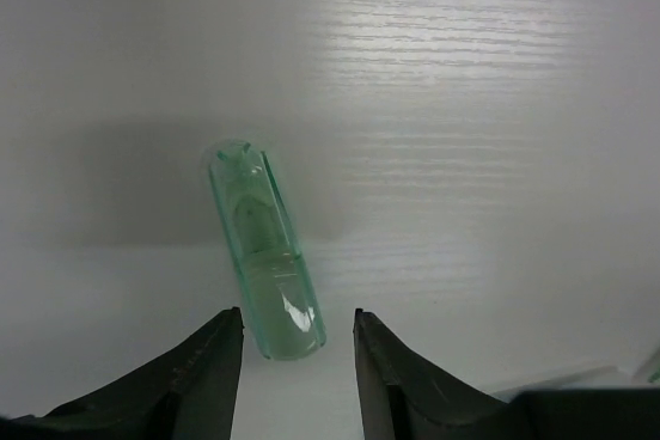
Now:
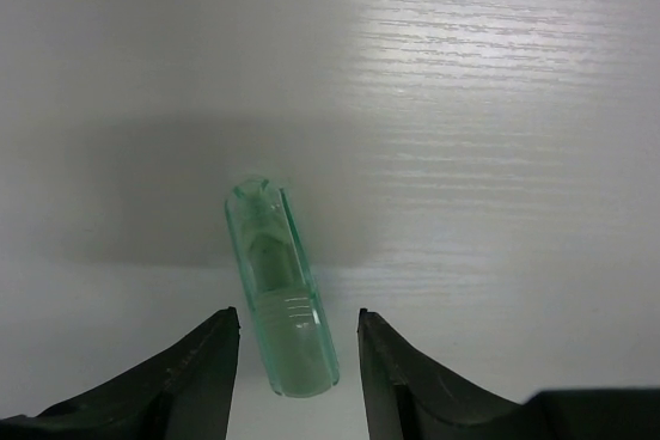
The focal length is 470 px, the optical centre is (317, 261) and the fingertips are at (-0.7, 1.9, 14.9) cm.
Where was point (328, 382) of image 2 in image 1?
[315, 343]
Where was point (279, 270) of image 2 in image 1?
[263, 231]
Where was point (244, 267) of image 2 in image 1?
[230, 230]
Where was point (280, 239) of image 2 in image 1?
[263, 201]
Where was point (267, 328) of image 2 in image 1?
[254, 290]
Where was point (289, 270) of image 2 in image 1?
[274, 232]
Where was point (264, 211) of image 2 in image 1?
[247, 172]
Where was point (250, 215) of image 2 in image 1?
[233, 178]
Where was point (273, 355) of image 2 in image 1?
[261, 319]
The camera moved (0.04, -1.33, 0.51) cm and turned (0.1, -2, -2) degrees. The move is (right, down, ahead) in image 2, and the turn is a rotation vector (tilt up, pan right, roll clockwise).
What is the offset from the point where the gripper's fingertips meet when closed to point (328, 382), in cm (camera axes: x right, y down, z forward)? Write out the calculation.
Match in image 1: (315, 343)
Lens distortion: small
Corrected for the turn = (315, 343) rotated by (-0.1, 2, 2) degrees = (329, 344)
Shift in y = 344 - 382 = -38 px
Pixels from centre = 344 - 261 = 83 px
Depth = (focal length · move down - pixels from centre · move ahead) / shift = (470 · (-1.33) - 83 · 0.51) / (-38) = (-625.1 - 42.33) / (-38) = -667.43 / (-38) = 17.6 cm
Right of the camera = (x - centre x) · depth / focal length = (328 - 317) · 17.6 / 470 = 0.4 cm
Down from the camera = (y - centre y) · depth / focal length = (382 - 261) · 17.6 / 470 = 4.5 cm
From the fingertips = (right, down, depth) - fingertips = (0.4, 4.5, 17.6) - (-0.7, 1.9, 14.9) = (1.1, 2.6, 2.7) cm
Would the fingertips close on that exact spot? no
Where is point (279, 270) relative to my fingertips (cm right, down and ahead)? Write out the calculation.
Match in image 1: (263, 231)
Lens distortion: small
Corrected for the turn = (263, 231) rotated by (-0.1, 2, 2) degrees = (281, 230)
Shift in y = 230 - 270 = -40 px
Pixels from centre = 230 - 261 = -31 px
Depth = (focal length · move down - pixels from centre · move ahead) / shift = (470 · (-1.33) - (-31) · 0.51) / (-40) = (-625.1 - (-15.81)) / (-40) = -609.29 / (-40) = 15.2 cm
Right of the camera = (x - centre x) · depth / focal length = (279 - 317) · 15.2 / 470 = -1.2 cm
Down from the camera = (y - centre y) · depth / focal length = (270 - 261) · 15.2 / 470 = 0.3 cm
From the fingertips = (right, down, depth) - fingertips = (-1.2, 0.3, 15.2) - (-0.7, 1.9, 14.9) = (-0.5, -1.6, 0.3) cm
Would the fingertips close on that exact spot? maybe
